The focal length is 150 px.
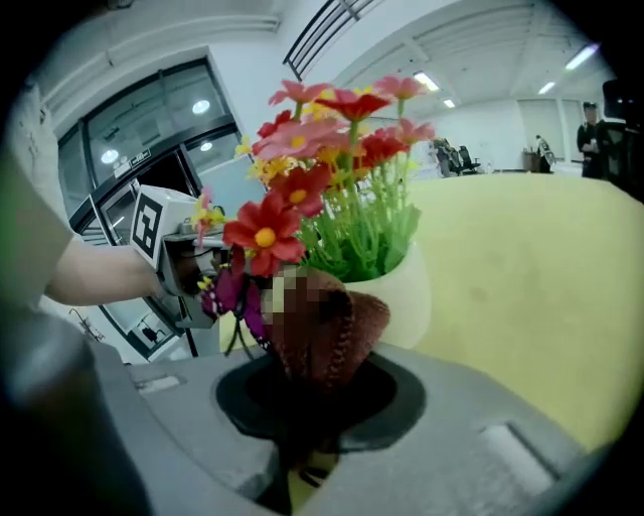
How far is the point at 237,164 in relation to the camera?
82.82 inches

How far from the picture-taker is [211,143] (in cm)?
182.7

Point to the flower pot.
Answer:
(403,293)

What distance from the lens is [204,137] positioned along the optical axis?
167.3cm

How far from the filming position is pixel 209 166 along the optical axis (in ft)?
6.266

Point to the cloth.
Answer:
[320, 334]

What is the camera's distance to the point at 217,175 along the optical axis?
1975 millimetres

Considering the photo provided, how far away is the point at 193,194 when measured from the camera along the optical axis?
5.855ft
